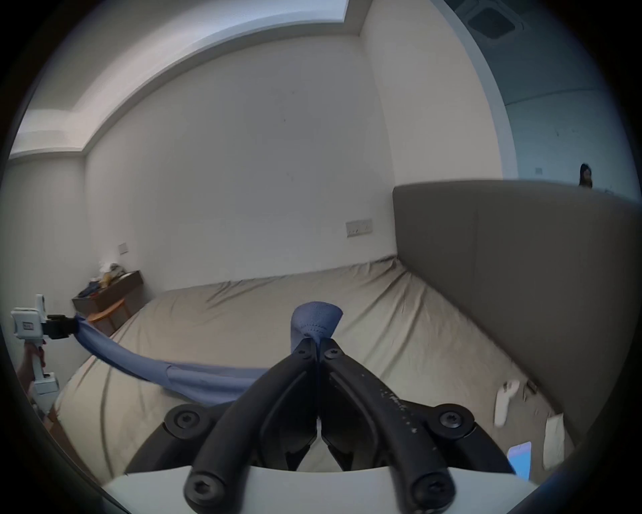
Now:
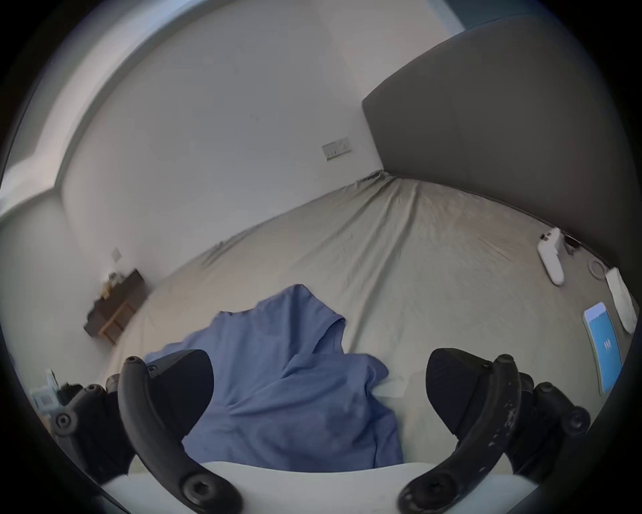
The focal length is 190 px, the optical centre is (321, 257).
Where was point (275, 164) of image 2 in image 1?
[299, 227]
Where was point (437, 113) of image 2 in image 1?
[460, 242]
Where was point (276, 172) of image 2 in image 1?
[297, 235]
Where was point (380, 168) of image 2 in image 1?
[394, 252]
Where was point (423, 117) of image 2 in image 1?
[447, 238]
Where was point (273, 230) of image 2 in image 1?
[284, 295]
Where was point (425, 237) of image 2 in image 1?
[414, 361]
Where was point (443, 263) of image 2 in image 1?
[419, 392]
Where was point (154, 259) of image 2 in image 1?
[160, 271]
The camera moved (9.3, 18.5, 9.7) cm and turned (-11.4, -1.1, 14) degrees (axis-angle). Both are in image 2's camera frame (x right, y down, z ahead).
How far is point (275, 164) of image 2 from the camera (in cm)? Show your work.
Same point in image 1: (299, 227)
Lens distortion: too large to triangulate
Estimated depth ≈ 105.8 cm
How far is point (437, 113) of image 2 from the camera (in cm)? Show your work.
Same point in image 1: (460, 242)
Lens distortion: too large to triangulate
Estimated depth ≈ 41.6 cm
